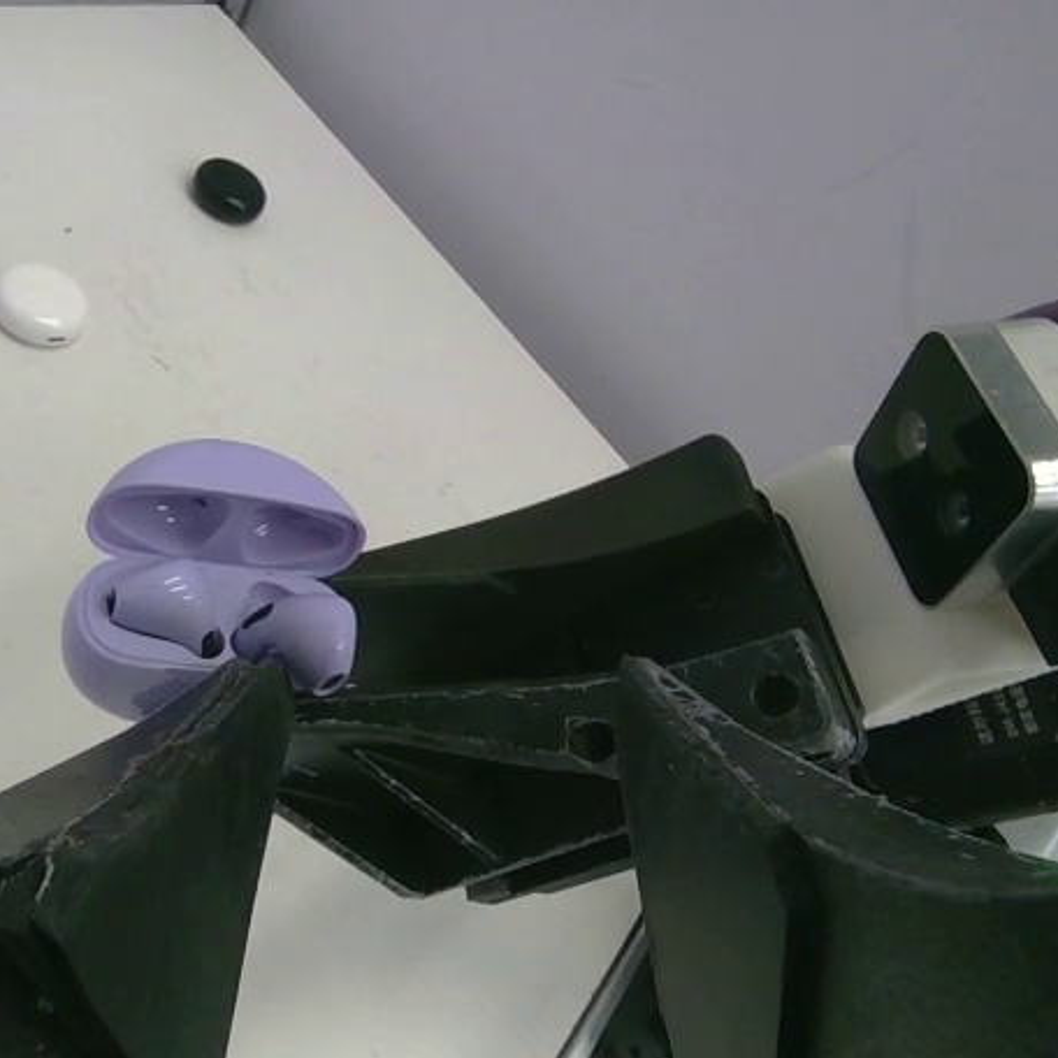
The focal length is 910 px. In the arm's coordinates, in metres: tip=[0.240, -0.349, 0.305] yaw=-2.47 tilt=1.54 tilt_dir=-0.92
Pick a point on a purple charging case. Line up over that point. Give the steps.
Purple charging case: pixel (228, 504)
Going straight down, the gripper lands at: (386, 725)
Error right in the image ~ -0.040 m
Error up in the image ~ 0.023 m
Image right, in the arm's axes = (cos(yaw), sin(yaw)) = (cos(-2.47), sin(-2.47)) = (-0.783, -0.622)
Image up, in the arm's axes = (-sin(yaw), cos(yaw)) = (0.622, -0.783)
Move = error right * image right + error up * image up = -0.040 * (-0.783, -0.622) + 0.023 * (0.622, -0.783) = (0.046, 0.007) m
Target = tip + move = (0.240, -0.349) + (0.046, 0.007) = (0.286, -0.342) m
Distance to move = sqrt(0.046**2 + 0.007**2) = 0.047 m
Lined up already (within 0.02 m)? 0.047 >= 0.02, so no
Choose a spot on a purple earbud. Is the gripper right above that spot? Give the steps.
Purple earbud: pixel (307, 632)
Going straight down, the gripper lands at: (386, 725)
Error right in the image ~ -0.020 m
Error up in the image ~ 0.010 m
Image right, in the arm's axes = (cos(yaw), sin(yaw)) = (cos(-2.47), sin(-2.47)) = (-0.783, -0.622)
Image up, in the arm's axes = (-sin(yaw), cos(yaw)) = (0.622, -0.783)
Move = error right * image right + error up * image up = -0.020 * (-0.783, -0.622) + 0.010 * (0.622, -0.783) = (0.022, 0.005) m
Target = tip + move = (0.240, -0.349) + (0.022, 0.005) = (0.262, -0.344) m
Distance to move = sqrt(0.022**2 + 0.005**2) = 0.023 m
Lined up (within 0.02 m)? 0.023 >= 0.02, so no
